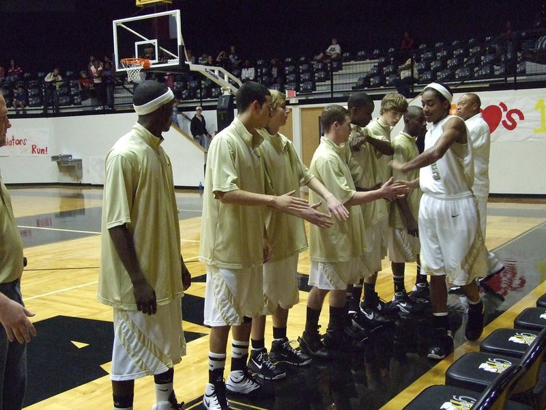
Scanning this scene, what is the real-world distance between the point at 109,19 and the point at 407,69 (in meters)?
13.1

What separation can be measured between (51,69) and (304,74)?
11.7 meters

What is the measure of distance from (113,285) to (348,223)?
2.02 m

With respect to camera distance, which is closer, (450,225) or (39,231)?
(450,225)

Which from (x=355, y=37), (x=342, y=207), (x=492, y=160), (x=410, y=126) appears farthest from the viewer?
(x=355, y=37)

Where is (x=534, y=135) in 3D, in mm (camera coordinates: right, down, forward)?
(5351, -1416, 12391)

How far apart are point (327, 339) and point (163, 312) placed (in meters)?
1.90

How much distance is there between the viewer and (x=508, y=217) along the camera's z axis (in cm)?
1043

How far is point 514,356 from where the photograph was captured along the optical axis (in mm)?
3047

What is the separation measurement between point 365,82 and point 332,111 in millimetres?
11911

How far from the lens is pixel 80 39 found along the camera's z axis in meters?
23.6

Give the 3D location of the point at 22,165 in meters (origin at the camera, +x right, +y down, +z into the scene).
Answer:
(-8.32, -1.30, 20.09)

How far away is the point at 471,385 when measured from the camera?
273 cm

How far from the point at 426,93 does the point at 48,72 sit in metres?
22.3

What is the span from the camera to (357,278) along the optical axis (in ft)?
15.1

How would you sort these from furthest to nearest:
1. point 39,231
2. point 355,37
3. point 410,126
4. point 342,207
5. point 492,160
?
point 355,37
point 492,160
point 39,231
point 410,126
point 342,207

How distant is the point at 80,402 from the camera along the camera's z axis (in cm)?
368

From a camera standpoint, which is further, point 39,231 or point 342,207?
point 39,231

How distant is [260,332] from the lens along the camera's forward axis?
13.0 feet

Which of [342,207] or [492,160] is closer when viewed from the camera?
[342,207]

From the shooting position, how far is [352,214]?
4383 mm

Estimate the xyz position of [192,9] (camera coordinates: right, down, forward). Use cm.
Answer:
(-290, -706, 2195)

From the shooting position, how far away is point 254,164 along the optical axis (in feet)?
11.6
